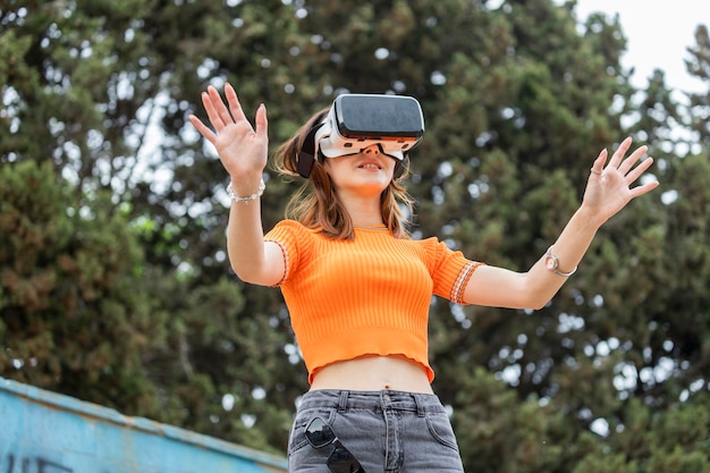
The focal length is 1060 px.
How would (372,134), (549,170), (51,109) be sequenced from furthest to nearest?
(549,170), (51,109), (372,134)

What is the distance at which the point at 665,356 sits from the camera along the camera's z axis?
11.3 m

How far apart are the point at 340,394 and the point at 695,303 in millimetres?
8890

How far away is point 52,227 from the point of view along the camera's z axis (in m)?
9.09

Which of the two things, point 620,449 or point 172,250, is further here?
point 172,250

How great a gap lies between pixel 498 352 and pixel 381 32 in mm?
3873

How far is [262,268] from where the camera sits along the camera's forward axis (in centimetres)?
276

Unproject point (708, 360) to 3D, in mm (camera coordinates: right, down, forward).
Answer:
(3627, 1269, 10844)

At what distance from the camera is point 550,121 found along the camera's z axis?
11.5m

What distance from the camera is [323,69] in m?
12.0

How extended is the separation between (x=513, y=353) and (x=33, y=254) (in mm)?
5047

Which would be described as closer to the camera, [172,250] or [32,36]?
[32,36]

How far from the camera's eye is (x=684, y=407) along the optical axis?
10.4 metres

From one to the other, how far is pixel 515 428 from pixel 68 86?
5.41m

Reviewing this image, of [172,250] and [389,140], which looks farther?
[172,250]

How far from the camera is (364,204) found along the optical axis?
10.4 feet

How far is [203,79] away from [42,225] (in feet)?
10.6

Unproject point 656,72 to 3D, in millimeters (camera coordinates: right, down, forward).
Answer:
(3296, -1800, 11562)

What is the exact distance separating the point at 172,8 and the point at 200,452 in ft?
24.7

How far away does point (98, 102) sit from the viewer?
34.3 feet

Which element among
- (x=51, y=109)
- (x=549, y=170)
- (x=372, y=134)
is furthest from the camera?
(x=549, y=170)

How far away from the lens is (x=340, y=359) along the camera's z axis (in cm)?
284

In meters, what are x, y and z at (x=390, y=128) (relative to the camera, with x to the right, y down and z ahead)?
(0.10, -0.31, 3.02)
